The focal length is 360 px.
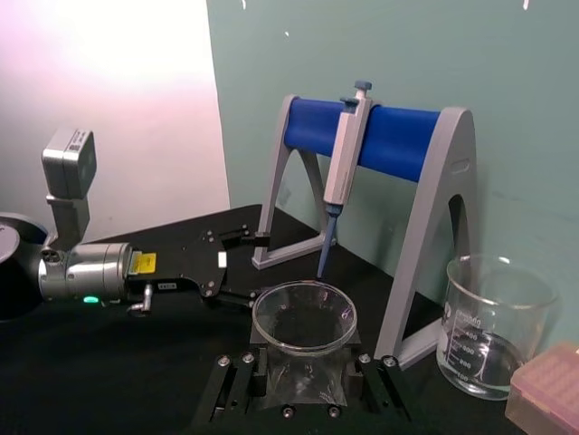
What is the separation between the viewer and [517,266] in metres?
0.367

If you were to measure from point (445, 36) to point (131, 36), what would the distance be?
30.87 inches

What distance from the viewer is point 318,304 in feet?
0.571

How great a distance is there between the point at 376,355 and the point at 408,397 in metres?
0.272

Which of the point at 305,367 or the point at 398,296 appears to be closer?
the point at 305,367

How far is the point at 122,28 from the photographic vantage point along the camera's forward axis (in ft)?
2.843

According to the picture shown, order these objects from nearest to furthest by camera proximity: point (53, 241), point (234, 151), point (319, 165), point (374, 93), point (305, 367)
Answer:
1. point (305, 367)
2. point (53, 241)
3. point (374, 93)
4. point (319, 165)
5. point (234, 151)

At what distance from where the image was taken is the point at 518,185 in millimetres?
367

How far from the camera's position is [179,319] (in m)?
0.479

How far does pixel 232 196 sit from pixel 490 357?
874 millimetres

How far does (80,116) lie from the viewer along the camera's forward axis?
902mm

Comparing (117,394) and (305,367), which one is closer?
(305,367)

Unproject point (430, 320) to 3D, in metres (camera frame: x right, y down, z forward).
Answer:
(0.187, 0.134, 0.464)

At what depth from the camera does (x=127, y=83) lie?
2.997ft

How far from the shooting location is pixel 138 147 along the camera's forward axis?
3.222 ft

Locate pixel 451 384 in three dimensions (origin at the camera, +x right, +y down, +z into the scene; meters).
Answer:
(0.172, 0.174, 0.368)

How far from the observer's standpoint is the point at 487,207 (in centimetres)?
40.3

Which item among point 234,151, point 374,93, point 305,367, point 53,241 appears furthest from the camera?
point 234,151

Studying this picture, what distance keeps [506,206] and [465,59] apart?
6.49 inches

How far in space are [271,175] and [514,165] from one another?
1.064ft

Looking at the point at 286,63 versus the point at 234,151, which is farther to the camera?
the point at 234,151

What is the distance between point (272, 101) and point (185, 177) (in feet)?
1.413

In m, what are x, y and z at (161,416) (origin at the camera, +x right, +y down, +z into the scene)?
(-0.123, 0.194, 0.345)
